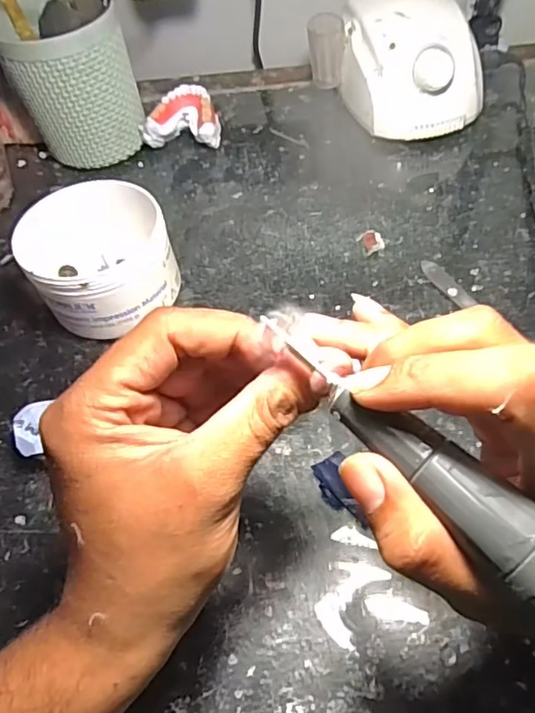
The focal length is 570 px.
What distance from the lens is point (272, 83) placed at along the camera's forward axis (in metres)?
0.58

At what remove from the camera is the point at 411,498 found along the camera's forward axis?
0.521 feet

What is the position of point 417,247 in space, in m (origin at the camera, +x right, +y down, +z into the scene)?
(0.112, -0.080, 0.416)

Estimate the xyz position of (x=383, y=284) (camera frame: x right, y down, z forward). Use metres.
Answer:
(0.084, -0.051, 0.399)

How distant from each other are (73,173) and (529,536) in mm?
492

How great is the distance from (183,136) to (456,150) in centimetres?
24.4

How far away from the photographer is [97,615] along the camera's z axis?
194mm

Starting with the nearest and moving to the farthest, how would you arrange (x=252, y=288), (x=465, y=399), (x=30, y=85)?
(x=465, y=399) → (x=252, y=288) → (x=30, y=85)

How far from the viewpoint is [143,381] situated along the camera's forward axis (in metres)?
0.20

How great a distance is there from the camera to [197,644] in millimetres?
272

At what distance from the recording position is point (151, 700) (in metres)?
0.26

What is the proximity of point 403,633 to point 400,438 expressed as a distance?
14.9cm

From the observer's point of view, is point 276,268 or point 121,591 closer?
point 121,591

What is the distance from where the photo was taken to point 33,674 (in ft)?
0.65

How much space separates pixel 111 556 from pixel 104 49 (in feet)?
1.33

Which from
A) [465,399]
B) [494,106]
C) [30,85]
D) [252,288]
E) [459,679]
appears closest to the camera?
[465,399]

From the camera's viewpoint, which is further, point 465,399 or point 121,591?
point 121,591

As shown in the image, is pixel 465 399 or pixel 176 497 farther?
pixel 176 497

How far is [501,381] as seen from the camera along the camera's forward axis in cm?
13.8

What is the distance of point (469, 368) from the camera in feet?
0.47

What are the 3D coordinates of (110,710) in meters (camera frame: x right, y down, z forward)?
(-0.054, 0.125, 0.199)

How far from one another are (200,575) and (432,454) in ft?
0.30

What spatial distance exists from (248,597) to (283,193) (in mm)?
319
